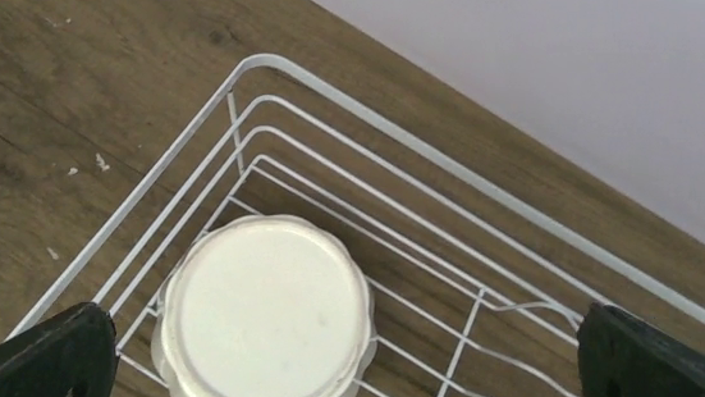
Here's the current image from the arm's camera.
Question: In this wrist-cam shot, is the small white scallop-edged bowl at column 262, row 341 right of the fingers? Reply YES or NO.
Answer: NO.

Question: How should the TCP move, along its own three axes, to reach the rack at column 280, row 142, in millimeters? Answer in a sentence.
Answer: In the end effector's own frame, reaching the rack at column 280, row 142 takes a move of 53 millimeters to the left, 90 millimeters down and 296 millimeters forward.

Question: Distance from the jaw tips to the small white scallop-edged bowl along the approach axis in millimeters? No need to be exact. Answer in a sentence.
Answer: Projected onto the approach axis, the distance from the fingertips to the small white scallop-edged bowl comes to 136 millimeters.

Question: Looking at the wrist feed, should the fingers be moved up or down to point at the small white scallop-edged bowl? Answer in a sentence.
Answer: For the jaws to point directly at the small white scallop-edged bowl, the camera frame direction is down.

